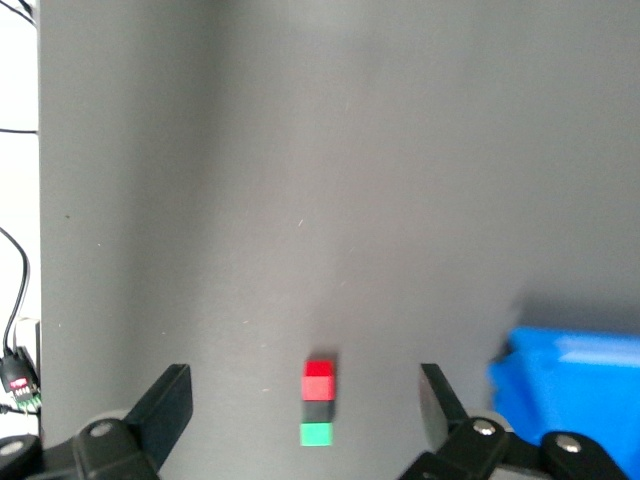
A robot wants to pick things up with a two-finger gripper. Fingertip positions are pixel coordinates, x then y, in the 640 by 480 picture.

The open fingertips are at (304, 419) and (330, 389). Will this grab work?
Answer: No

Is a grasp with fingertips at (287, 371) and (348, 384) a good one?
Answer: Yes

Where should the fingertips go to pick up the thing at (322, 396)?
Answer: [[296, 404], [339, 405]]

